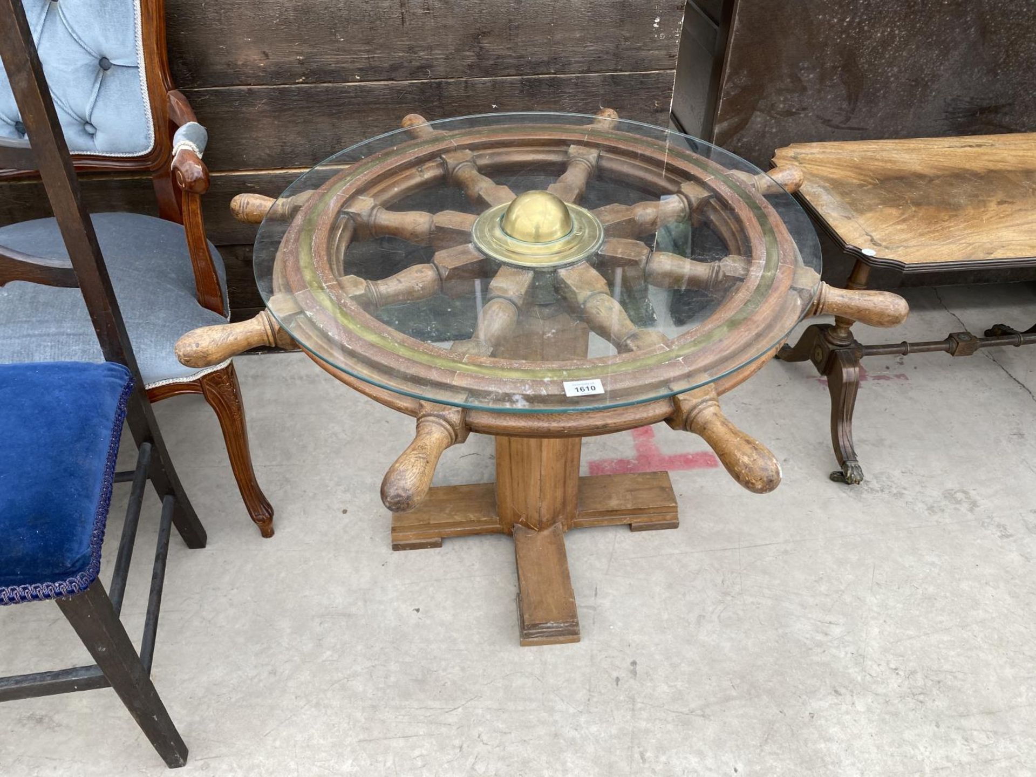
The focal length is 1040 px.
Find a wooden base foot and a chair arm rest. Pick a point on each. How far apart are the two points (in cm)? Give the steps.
Wooden base foot: at (593, 510), depth ≈ 181.0 cm
Chair arm rest: at (188, 145), depth ≈ 156.3 cm
Gap across the image ≈ 85.2 cm
Depth gap = 181.0 - 156.3 = 24.7 cm
Distance = sqrt(gap across the image^2 + depth gap^2) = sqrt(85.2^2 + 24.7^2) = 88.7 cm
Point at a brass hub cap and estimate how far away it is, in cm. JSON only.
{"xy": [538, 232], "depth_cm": 137.5}
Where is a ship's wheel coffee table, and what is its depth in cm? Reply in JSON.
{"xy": [540, 313], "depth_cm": 129.4}
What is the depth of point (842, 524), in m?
1.842
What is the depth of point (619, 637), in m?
1.653
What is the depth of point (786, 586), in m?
1.732
